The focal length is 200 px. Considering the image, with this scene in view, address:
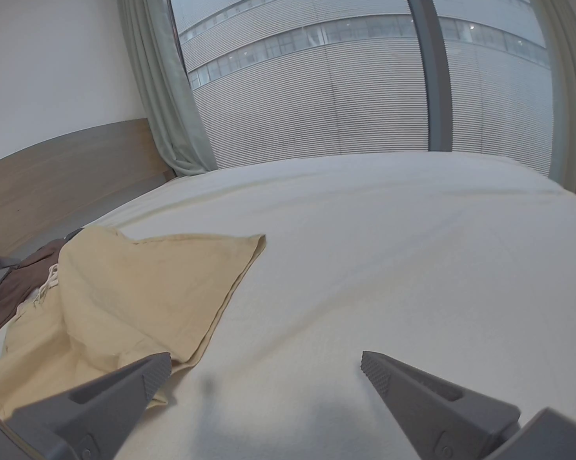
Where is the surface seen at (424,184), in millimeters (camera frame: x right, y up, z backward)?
(289, 101, -390)

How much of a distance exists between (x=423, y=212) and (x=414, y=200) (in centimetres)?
5.3

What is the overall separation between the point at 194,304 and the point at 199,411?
0.102m

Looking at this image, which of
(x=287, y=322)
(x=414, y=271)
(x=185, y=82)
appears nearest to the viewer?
(x=287, y=322)

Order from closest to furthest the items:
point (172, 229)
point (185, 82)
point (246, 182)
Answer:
point (172, 229) → point (246, 182) → point (185, 82)

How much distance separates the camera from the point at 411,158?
678 millimetres

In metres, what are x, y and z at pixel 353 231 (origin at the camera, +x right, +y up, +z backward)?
(0.084, -0.001, -0.257)

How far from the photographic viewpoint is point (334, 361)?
0.113 meters

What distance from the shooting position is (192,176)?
1.152 meters

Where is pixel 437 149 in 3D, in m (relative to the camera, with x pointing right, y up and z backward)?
(0.714, 0.392, -0.834)

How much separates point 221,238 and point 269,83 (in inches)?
42.84

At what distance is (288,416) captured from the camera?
3.34 inches

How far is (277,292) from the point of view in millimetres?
178

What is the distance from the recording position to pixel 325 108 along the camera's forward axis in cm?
100.1

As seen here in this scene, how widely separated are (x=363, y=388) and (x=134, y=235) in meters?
0.512

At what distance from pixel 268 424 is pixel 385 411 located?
0.065 meters

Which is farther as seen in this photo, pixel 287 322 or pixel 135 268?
pixel 135 268

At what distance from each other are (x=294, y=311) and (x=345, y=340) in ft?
0.154

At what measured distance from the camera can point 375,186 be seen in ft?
1.347

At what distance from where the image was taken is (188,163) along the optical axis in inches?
45.94

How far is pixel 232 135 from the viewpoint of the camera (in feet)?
3.863

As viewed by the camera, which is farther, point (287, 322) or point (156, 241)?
point (156, 241)

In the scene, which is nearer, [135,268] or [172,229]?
[135,268]
